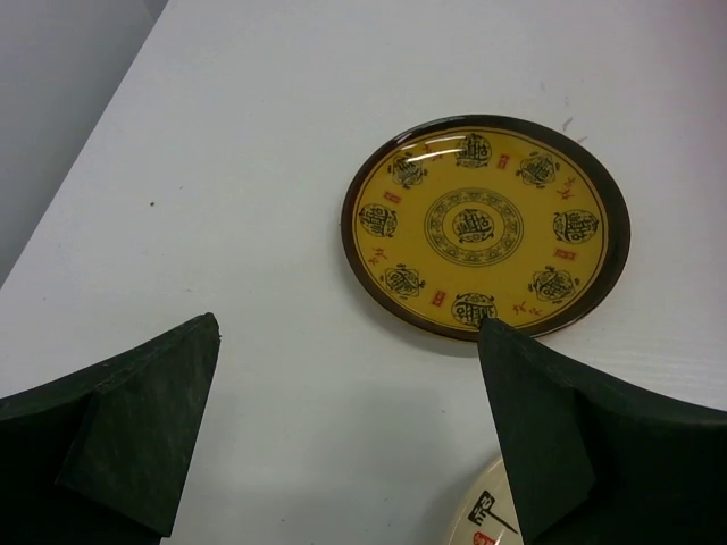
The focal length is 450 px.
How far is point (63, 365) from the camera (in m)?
0.242
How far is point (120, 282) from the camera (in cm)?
26.7
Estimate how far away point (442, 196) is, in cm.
26.5
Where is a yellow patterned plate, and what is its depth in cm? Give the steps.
Position in the image: (478, 216)
Opposite edges: (343, 237), (627, 216)
Size in the image = √((627 - 343)² + (237 - 216)²) = 285 px
Physical size ≈ 14.9 cm
Depth = focal length · physical size / size in the image = 450 · 14.9 / 285 = 23.5 cm
